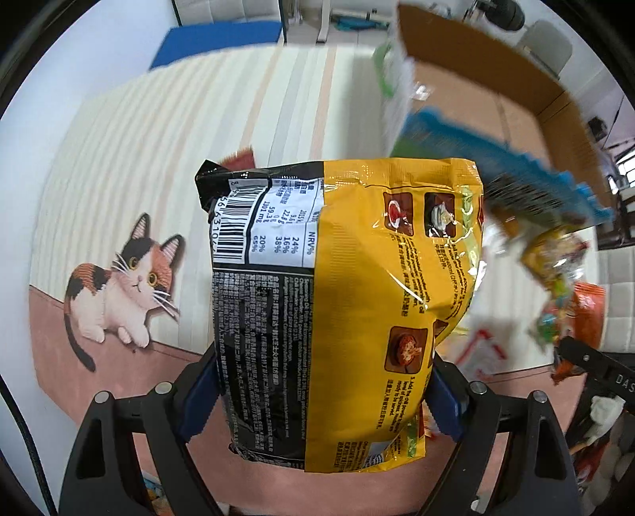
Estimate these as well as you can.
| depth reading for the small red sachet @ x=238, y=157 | 10 inches |
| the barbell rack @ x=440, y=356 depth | no barbell rack in this image |
